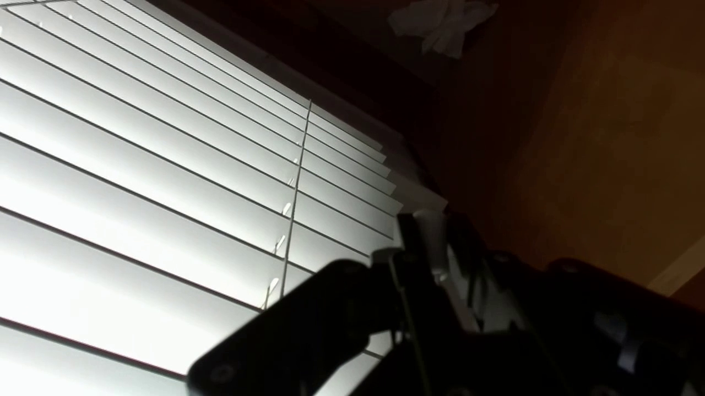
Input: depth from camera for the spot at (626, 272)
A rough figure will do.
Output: 42 centimeters.
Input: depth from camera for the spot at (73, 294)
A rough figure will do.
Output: 15 centimeters.
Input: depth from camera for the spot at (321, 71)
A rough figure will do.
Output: 99 centimeters.
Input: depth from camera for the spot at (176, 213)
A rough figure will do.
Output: 21 centimeters.
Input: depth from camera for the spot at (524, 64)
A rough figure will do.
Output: 72 centimeters.
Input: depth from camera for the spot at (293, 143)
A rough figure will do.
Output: 39 centimeters.
